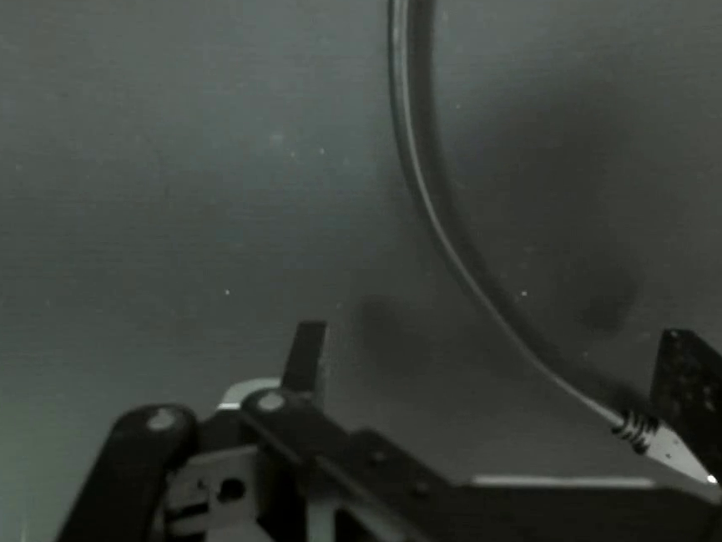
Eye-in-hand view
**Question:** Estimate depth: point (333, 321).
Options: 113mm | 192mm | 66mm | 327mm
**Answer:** 192mm

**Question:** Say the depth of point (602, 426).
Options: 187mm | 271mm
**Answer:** 187mm

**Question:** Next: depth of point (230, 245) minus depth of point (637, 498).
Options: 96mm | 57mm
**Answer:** 96mm

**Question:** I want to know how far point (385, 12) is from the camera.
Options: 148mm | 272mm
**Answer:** 148mm

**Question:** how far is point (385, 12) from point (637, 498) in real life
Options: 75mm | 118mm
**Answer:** 118mm

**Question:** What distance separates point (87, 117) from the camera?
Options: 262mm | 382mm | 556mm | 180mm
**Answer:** 180mm

